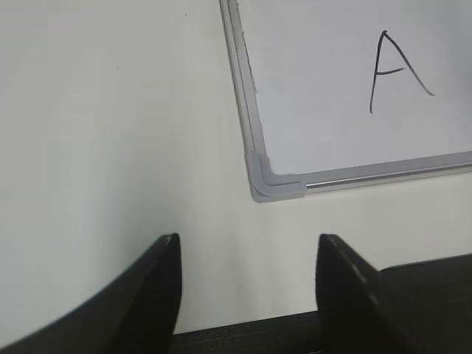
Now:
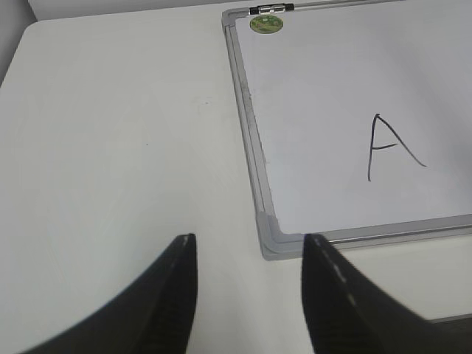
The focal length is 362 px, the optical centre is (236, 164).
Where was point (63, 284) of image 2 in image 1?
[36, 232]
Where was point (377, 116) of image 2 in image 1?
[384, 33]
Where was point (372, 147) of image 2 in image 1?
[377, 72]
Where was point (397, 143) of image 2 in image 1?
[404, 67]
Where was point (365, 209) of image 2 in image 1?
[364, 146]
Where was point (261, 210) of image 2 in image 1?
[251, 148]
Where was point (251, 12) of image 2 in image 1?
out of view
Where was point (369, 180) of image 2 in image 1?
[371, 112]
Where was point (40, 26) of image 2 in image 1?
out of view
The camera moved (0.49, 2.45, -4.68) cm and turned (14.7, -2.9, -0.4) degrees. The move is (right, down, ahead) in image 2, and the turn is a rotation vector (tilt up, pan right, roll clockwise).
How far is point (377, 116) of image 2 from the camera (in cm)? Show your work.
In image 1: (384, 33)
Lens distortion: small
Without the rotation = (384, 33) rotated by (-14.7, 2.9, 0.4) degrees = (397, 130)
Disparity in x = 397 − 377 = 20 px
Pixels from centre = 397 − 236 = 161 px
Depth = (focal length × move right − pixels from centre × move ahead) / disparity = (362 × 0.49 − 161 × (-4.68)) / 20 = (177.38 − (-753.48)) / 20 = 930.86 / 20 = 46.5 cm
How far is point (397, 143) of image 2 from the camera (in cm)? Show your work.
In image 1: (404, 67)
Lens distortion: small
Without the rotation = (404, 67) rotated by (-14.7, 2.9, 0.4) degrees = (421, 162)
Disparity in x = 421 − 397 = 24 px
Pixels from centre = 421 − 236 = 185 px
Depth = (focal length × move right − pixels from centre × move ahead) / disparity = (362 × 0.49 − 185 × (-4.68)) / 24 = (177.38 − (-865.8)) / 24 = 1043.18 / 24 = 43.5 cm
